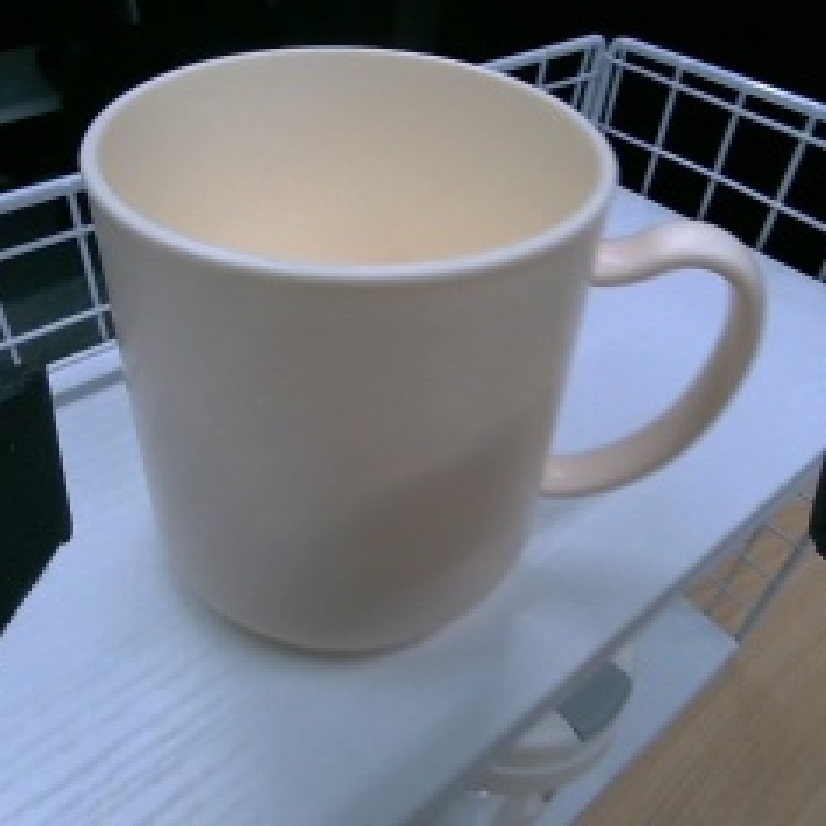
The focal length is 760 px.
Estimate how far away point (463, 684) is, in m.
0.14
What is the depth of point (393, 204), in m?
0.16
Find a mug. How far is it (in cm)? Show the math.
Position in the image: (351, 194)
Opposite edges: (385, 51), (496, 582)
Apparent size = sqrt((496 - 385)^2 + (582 - 51)^2) = 542 px
Physical size ≈ 10.4 cm
Depth = focal length * physical size / apparent size = 760 * 10.4 / 542 = 14.6 cm
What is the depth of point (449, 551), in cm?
13.2
